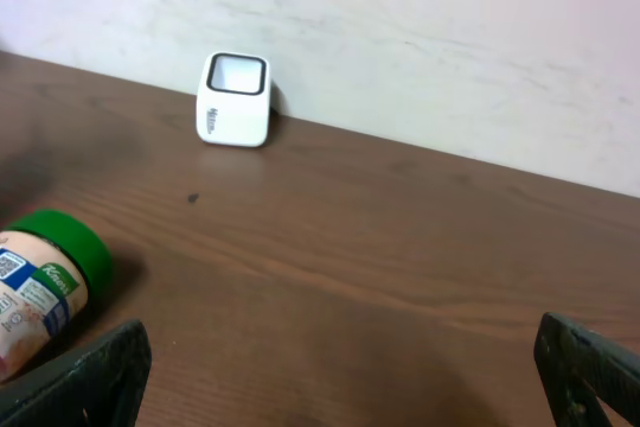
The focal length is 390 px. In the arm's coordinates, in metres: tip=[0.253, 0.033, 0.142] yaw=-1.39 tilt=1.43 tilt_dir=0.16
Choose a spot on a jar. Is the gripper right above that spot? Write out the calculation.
Jar: at (34, 272)
Spot straight below the gripper: below the picture
Offset right in the picture: about -0.156 m
Offset up in the picture: about 0.097 m
Picture right, in the arm's axes = (cos(yaw), sin(yaw)) = (cos(-1.39), sin(-1.39)) = (0.180, -0.984)
Picture up, in the arm's axes = (-sin(yaw), cos(yaw)) = (0.984, 0.180)
Move = offset right * picture right + offset up * picture up = -0.156 * (0.180, -0.984) + 0.097 * (0.984, 0.180) = (0.067, 0.171) m
New position = tip + move = (0.253, 0.033) + (0.067, 0.171) = (0.320, 0.204) m
Length of the move = sqrt(0.067^2 + 0.171^2) = 0.184 m
Lined up (within 0.02 m)? 0.184 >= 0.02, so no
